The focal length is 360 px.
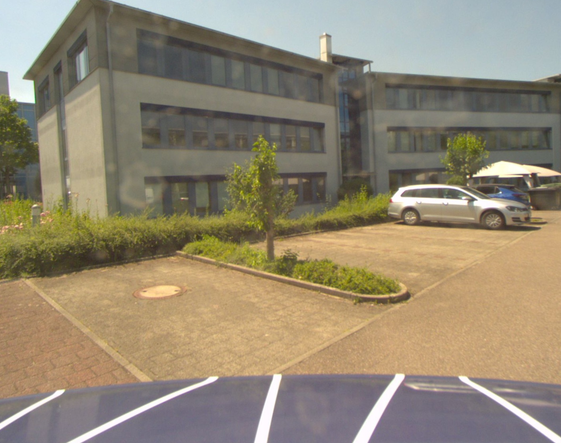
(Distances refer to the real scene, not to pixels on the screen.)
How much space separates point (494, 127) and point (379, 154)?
11.3 meters

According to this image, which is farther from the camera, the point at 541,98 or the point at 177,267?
the point at 541,98

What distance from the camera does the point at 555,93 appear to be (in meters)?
31.5

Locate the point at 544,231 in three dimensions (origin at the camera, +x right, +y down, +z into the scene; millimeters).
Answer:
(8547, 288, 11883)

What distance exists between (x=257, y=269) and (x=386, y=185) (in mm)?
22004

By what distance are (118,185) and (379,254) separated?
11008 mm

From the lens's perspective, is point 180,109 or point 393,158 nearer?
point 180,109

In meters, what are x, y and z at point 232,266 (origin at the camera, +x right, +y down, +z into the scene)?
(-0.90, 0.83, 6.81)

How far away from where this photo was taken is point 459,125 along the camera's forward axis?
28.4 m

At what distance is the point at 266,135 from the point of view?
20216 mm

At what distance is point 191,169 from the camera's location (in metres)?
17.0

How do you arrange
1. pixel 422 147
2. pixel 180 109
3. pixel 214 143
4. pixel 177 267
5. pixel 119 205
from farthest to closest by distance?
1. pixel 422 147
2. pixel 214 143
3. pixel 180 109
4. pixel 119 205
5. pixel 177 267

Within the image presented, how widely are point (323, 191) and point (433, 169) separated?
1010cm

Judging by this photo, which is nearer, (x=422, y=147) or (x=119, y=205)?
(x=119, y=205)

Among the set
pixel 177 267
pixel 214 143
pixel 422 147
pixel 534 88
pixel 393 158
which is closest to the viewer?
pixel 177 267

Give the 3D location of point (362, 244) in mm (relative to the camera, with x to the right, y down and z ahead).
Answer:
(2252, 628, 10103)

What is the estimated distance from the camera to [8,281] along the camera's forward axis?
20.5ft

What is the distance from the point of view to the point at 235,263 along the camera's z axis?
7.02 metres

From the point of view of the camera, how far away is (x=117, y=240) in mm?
7544

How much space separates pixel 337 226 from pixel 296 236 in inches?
76.1

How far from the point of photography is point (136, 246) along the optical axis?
25.1 ft

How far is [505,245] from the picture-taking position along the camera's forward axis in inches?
380

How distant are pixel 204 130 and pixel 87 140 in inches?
204
